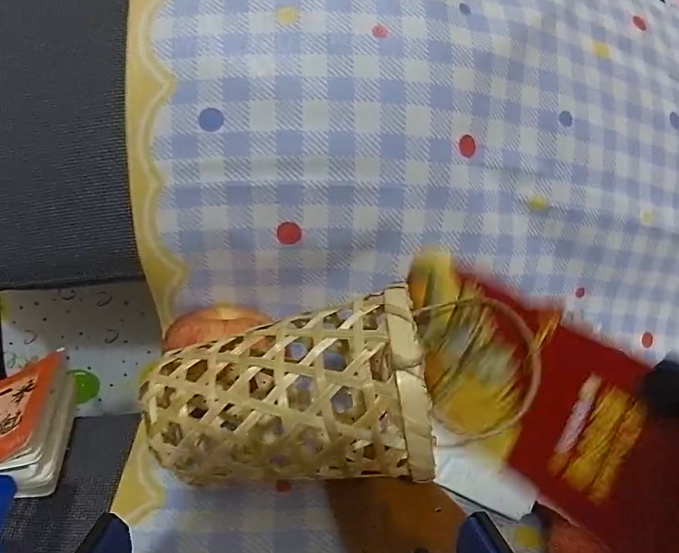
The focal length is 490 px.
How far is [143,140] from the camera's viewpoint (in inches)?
10.72

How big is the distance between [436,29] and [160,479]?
31.7cm

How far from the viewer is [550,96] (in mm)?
314

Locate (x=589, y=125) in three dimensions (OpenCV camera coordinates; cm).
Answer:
(18.7, -12.2, 32.6)

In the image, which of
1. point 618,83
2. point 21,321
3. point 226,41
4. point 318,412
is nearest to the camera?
point 318,412

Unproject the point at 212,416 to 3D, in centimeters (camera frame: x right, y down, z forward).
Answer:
(-5.5, 6.0, 20.2)

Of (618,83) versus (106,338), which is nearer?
(618,83)

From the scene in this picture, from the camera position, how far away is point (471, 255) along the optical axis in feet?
1.098

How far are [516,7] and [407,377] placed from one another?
0.281 m

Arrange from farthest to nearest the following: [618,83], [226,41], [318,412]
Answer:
[618,83], [226,41], [318,412]

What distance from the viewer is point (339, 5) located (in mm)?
276

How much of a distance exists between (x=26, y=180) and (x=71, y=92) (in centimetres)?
6.1

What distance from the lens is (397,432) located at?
18.9 cm

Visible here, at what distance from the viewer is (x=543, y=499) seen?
19.6 cm

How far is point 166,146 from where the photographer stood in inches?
10.85

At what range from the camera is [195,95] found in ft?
0.894

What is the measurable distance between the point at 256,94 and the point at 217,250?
0.100 metres

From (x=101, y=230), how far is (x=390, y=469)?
0.221m

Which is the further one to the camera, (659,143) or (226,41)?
(659,143)

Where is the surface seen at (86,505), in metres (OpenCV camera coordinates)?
(-0.134, 0.116, 0.213)

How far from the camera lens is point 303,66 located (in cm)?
27.8

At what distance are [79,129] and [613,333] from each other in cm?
44.0

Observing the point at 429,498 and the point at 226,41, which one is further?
the point at 226,41
